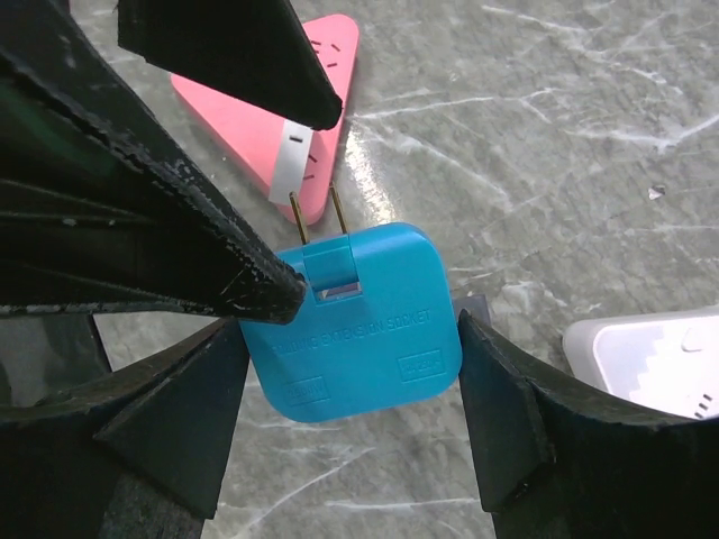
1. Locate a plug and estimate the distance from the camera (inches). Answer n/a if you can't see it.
(354, 320), 5.3 inches
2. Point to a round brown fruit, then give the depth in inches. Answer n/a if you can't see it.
n/a
